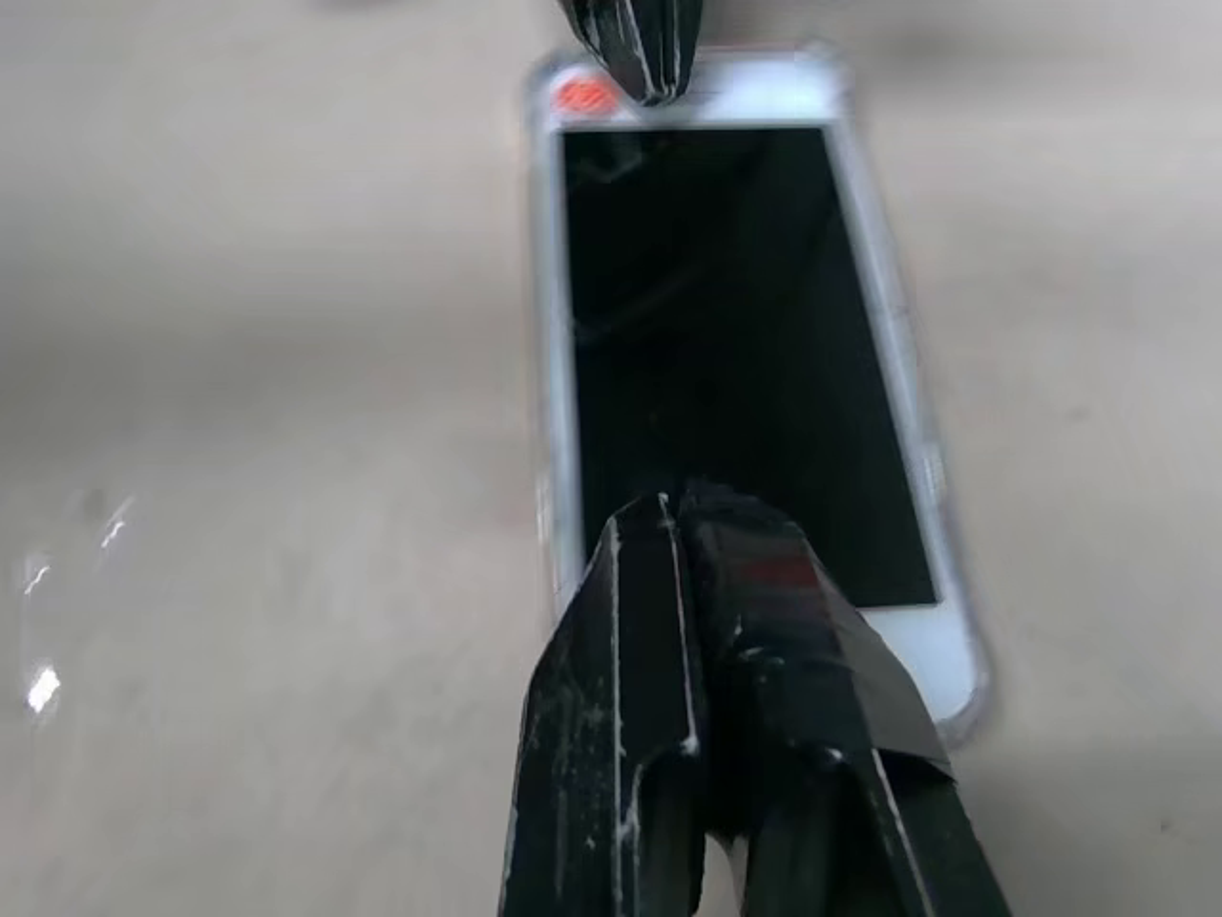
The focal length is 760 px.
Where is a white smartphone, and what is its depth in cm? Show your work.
Location: (728, 342)
Edge pixels: (547, 436), (916, 372)
Span in the image = sqrt((916 - 547)^2 + (436 - 372)^2) = 375 px
Actual span: about 5.8 cm
Depth = focal length * actual span / span in the image = 760 * 5.8 / 375 = 11.8 cm
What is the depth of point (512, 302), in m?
0.119
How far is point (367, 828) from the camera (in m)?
0.096
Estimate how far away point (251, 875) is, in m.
0.094
